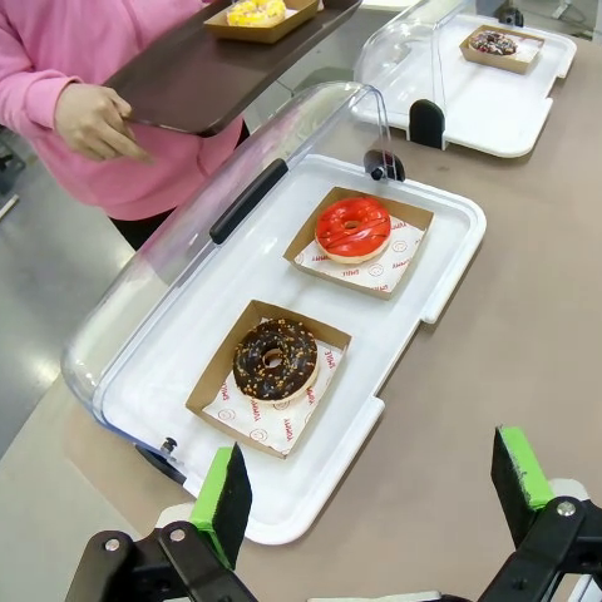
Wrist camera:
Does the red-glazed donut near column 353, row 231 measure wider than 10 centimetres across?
no

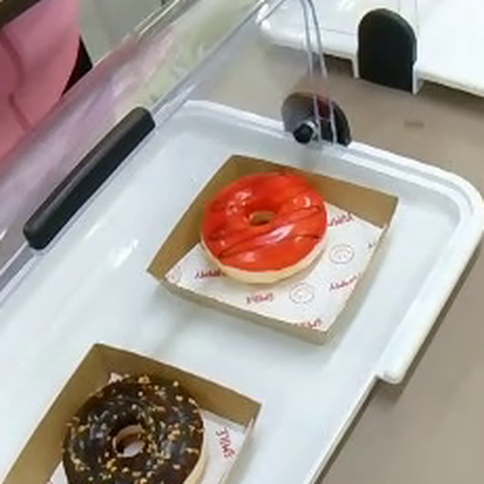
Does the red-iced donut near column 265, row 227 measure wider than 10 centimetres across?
no

